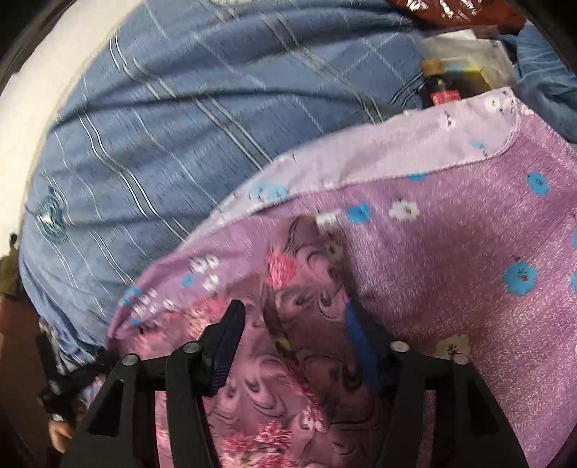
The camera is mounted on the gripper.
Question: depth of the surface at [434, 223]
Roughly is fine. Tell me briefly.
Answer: 13 centimeters, roughly.

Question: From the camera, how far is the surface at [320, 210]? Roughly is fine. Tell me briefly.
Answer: It's 19 centimeters away.

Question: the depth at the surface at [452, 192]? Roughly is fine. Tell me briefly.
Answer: Looks like 13 centimeters.

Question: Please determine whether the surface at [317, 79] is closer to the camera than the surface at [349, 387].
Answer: no

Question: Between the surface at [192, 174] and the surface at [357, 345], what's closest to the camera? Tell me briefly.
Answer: The surface at [357, 345] is nearer the lens.

